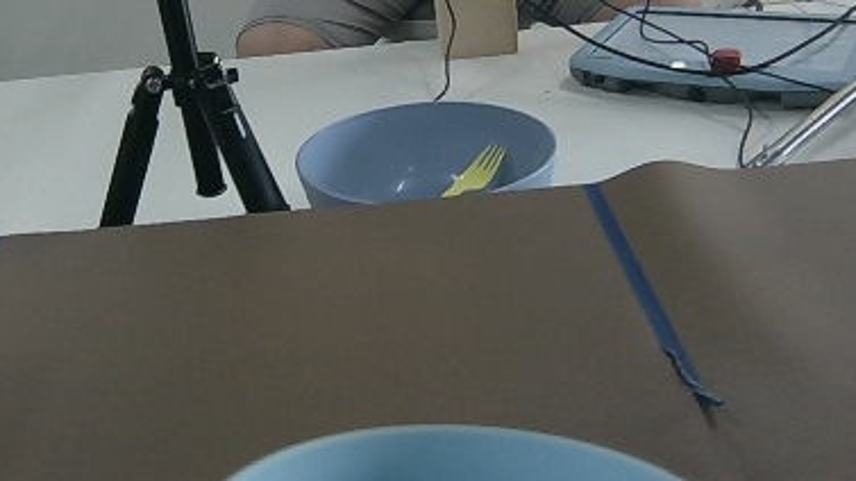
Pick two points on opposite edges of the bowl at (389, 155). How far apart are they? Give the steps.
Physical size ≈ 19.6 cm
Edge pixels: (295, 163), (553, 137)
Apparent size = sqrt((553 - 295)^2 + (163 - 137)^2) = 259 px
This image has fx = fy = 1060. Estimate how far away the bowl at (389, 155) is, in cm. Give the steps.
Distance from the camera = focal length * physical size / apparent size = 1060 * 19.6 / 259 = 80.2 cm
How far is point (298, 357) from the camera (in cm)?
54.3
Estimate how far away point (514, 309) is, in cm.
56.6
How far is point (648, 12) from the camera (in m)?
1.256
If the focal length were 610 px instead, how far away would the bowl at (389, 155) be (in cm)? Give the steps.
Distance from the camera = focal length * physical size / apparent size = 610 * 19.6 / 259 = 46.2 cm
